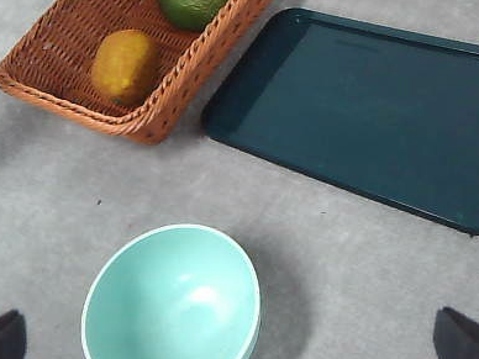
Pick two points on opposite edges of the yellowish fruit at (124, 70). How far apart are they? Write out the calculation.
True size ≈ 7.2 cm
Edges: (113, 102), (139, 31)
Size in pixels = √((139 − 113)² + (102 − 31)²) = 76 px
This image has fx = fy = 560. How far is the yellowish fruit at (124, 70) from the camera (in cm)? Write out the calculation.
Distance from the camera = focal length × true size ÷ size in pixels = 560 × 7.2 ÷ 76 = 53.1 cm
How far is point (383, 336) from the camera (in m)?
0.363
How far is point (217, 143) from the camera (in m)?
0.489
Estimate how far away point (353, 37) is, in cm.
50.6
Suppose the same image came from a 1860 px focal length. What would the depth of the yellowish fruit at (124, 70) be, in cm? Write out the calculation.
Distance from the camera = focal length × true size ÷ size in pixels = 1860 × 7.2 ÷ 76 = 176.2 cm
